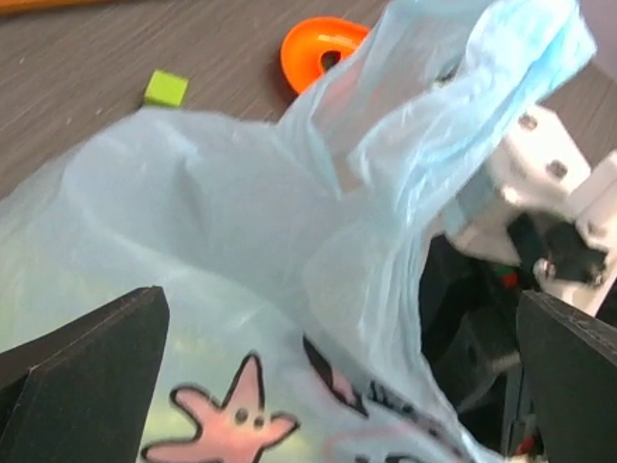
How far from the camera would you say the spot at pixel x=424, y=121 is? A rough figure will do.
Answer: 14 centimeters.
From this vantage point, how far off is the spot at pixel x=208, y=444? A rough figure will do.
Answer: 23 centimeters.
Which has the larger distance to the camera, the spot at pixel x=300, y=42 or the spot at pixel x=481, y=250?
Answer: The spot at pixel x=300, y=42.
